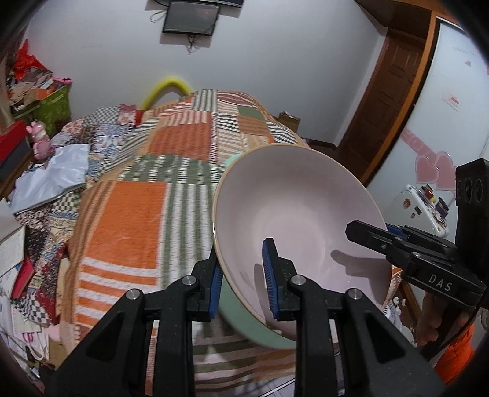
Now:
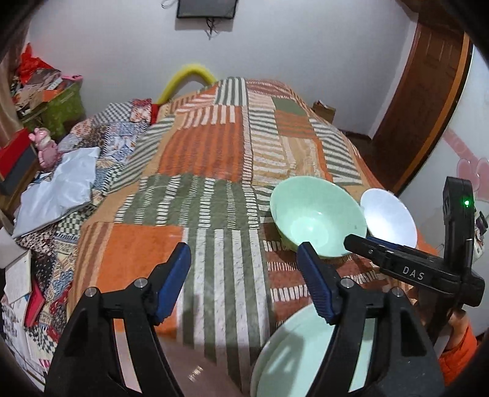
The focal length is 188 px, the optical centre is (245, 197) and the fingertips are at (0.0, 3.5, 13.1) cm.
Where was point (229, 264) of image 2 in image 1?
[198, 203]
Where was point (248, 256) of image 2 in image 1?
[211, 198]
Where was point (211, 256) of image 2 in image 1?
[186, 198]
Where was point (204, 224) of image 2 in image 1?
[182, 181]
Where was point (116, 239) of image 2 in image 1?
[118, 190]
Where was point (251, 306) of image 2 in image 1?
[212, 226]
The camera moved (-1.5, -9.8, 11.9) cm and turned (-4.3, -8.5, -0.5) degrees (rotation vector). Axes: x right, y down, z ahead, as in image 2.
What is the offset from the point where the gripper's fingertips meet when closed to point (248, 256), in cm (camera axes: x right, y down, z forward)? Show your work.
Match in image 1: (211, 198)
Lens distortion: small
Without the rotation = (211, 198) rotated by (4.3, 8.5, 0.5) degrees = (239, 184)
Shift in y = 184 - 256 = -72 px
Pixels from centre = 184 - 197 = -13 px
Depth = (focal length * move down - pixels from centre * move ahead) / shift = (188 * (-9.8) - (-13) * 11.9) / (-72) = (-1842.4 - (-154.7)) / (-72) = -1687.7 / (-72) = 23.4 cm
Right of the camera ~ 0.4 cm
Down from the camera ~ 7.6 cm
From the fingertips = (right, down, depth) - fingertips = (0.4, 7.6, 23.4) - (0.0, 3.5, 13.1) = (0.4, 4.1, 10.3) cm
Between the fingers? no
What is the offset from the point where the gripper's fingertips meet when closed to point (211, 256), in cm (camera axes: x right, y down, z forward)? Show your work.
Match in image 1: (186, 198)
Lens distortion: small
Without the rotation = (186, 198) rotated by (4.3, 8.5, 0.5) degrees = (215, 184)
Shift in y = 184 - 256 = -72 px
Pixels from centre = 184 - 197 = -13 px
Depth = (focal length * move down - pixels from centre * move ahead) / shift = (188 * (-9.8) - (-13) * 11.9) / (-72) = (-1842.4 - (-154.7)) / (-72) = -1687.7 / (-72) = 23.4 cm
Right of the camera ~ -4.3 cm
Down from the camera ~ 7.7 cm
From the fingertips = (right, down, depth) - fingertips = (-4.3, 7.7, 23.4) - (0.0, 3.5, 13.1) = (-4.3, 4.2, 10.3) cm
Between the fingers? no
